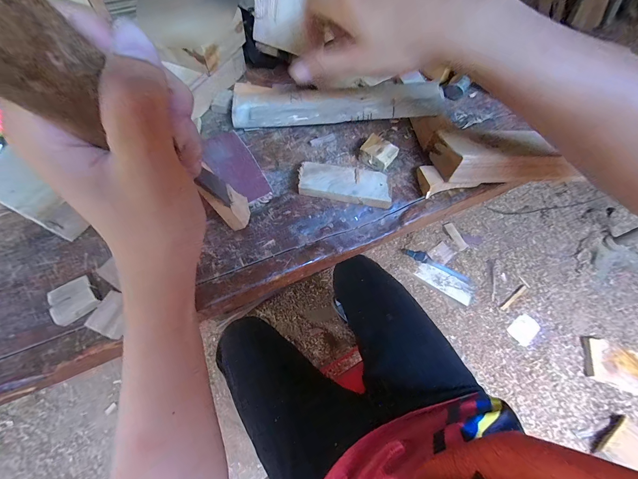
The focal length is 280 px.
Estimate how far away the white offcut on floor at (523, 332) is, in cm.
114.8
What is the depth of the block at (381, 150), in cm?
33.0
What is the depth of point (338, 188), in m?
0.303
